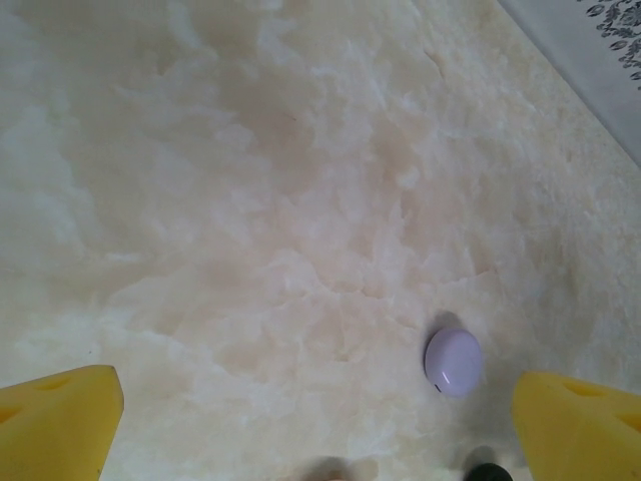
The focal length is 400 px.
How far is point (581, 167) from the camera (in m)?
0.45
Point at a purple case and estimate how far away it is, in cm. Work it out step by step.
Position in the image: (453, 361)
Opposite edges: (453, 327), (453, 396)
Apparent size = 396 − 327 = 69 px
True size ≈ 4.7 cm
Distance = focal length × true size / apparent size = 400 × 4.7 / 69 = 27.2 cm
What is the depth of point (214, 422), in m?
0.20
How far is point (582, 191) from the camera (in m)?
0.45
